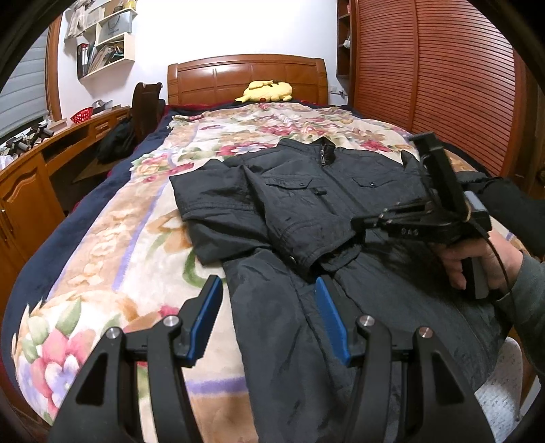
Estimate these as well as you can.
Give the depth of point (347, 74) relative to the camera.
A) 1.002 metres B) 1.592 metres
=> B)
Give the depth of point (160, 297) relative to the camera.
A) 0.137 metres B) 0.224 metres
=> B)
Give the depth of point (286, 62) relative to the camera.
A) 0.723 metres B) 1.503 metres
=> B)
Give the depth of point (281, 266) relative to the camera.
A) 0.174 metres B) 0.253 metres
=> B)
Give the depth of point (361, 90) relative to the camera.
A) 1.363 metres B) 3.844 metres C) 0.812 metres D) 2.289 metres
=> A)
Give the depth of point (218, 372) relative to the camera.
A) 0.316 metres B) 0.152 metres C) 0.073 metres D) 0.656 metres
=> B)
